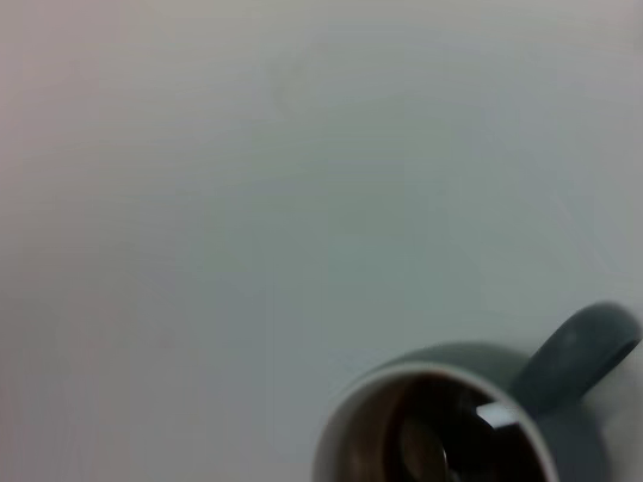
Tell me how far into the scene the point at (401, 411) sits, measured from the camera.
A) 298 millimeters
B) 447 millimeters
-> A)
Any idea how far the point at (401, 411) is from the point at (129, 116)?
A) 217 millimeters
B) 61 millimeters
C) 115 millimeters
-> A)
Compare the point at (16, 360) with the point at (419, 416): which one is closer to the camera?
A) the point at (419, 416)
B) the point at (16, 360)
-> A)
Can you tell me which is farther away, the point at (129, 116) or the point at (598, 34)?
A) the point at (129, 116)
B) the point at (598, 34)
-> A)
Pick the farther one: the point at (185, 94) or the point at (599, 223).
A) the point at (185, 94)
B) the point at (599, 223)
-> A)
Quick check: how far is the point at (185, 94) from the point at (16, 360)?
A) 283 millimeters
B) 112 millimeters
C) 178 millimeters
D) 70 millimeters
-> C)
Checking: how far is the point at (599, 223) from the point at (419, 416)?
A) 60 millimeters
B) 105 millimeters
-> B)
